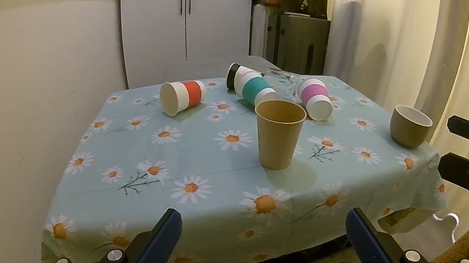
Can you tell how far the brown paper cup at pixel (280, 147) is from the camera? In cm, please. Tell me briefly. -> Maybe 29.7 cm.
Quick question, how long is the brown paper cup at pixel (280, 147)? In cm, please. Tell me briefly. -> About 10.3 cm, I think.
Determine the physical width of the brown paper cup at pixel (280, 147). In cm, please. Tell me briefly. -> Looks like 5.7 cm.
